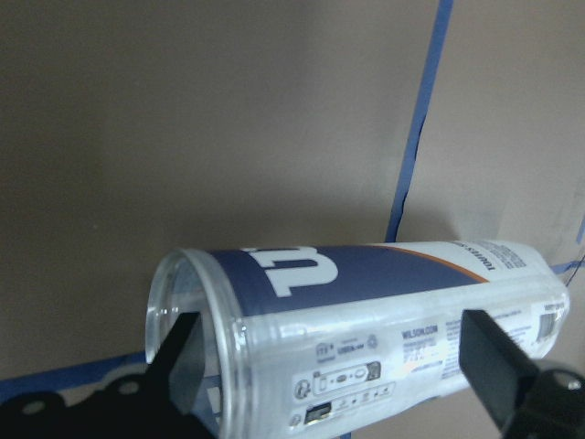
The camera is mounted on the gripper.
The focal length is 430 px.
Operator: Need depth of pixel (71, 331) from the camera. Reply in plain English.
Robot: Measured from the camera, pixel (71, 331) is 16.4 cm away.
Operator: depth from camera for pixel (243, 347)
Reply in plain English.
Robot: Looking through the camera, pixel (243, 347) is about 12.3 cm away.
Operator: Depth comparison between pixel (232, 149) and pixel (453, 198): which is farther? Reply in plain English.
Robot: Between pixel (232, 149) and pixel (453, 198), the object deeper in the scene is pixel (453, 198).
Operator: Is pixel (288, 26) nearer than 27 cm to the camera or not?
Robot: Yes
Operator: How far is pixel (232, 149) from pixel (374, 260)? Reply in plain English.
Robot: Pixel (374, 260) lies at a distance from pixel (232, 149) of about 7.4 cm.
